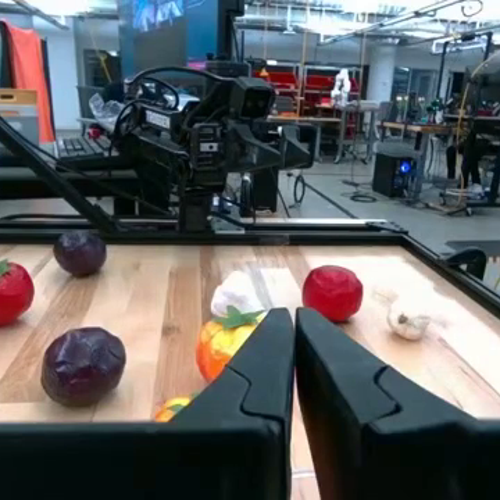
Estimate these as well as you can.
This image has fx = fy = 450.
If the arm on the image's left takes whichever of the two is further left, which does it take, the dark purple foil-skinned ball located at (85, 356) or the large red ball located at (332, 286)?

the dark purple foil-skinned ball

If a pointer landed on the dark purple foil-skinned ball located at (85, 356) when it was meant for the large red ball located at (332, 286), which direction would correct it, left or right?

right

